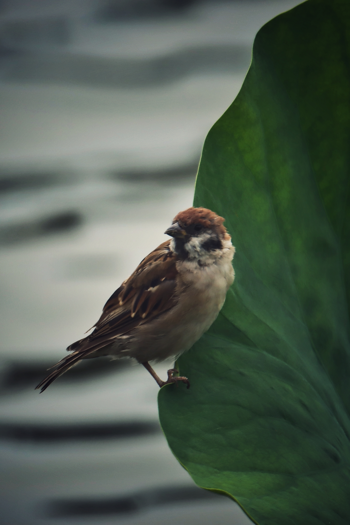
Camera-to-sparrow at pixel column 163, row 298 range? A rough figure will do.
29 cm
